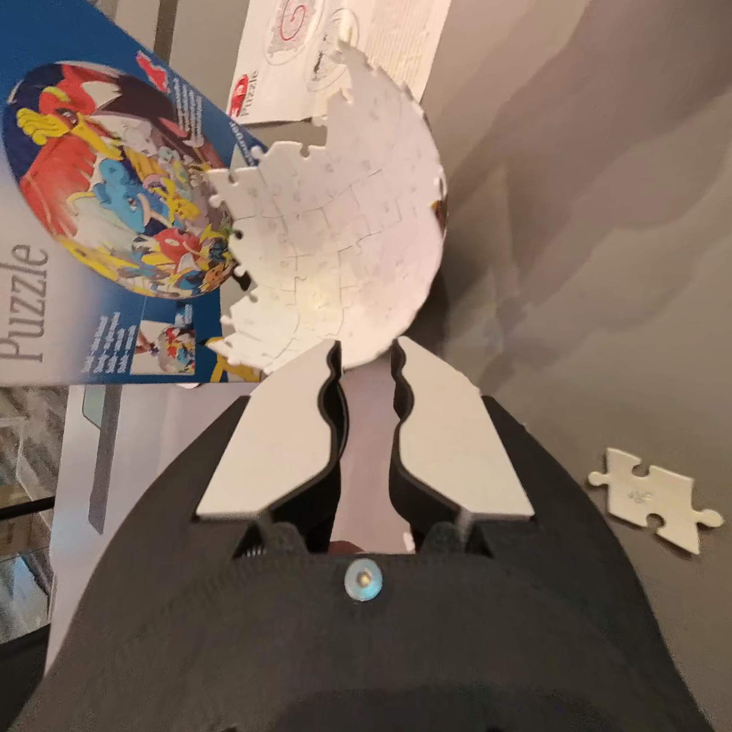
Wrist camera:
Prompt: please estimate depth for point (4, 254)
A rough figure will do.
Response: Roughly 13 centimetres from the viewpoint.

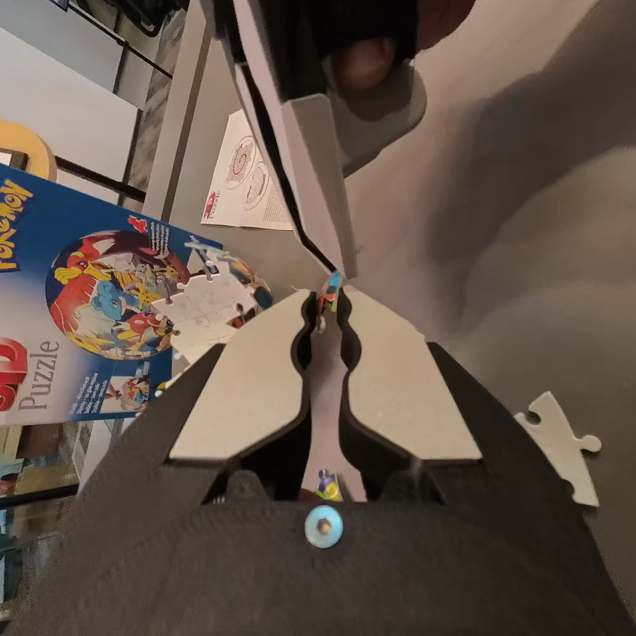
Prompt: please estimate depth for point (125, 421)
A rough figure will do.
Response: Roughly 50 centimetres from the viewpoint.

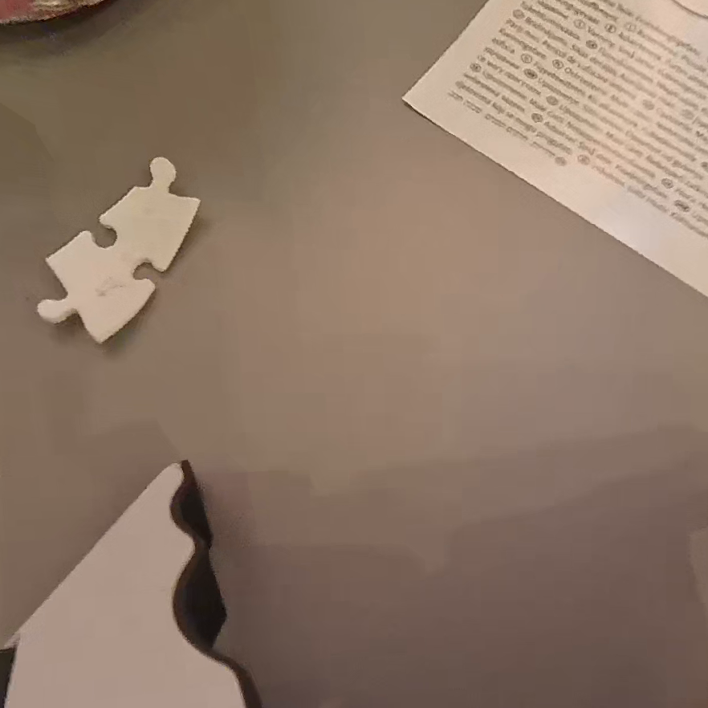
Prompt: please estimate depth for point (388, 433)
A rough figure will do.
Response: Roughly 15 centimetres from the viewpoint.

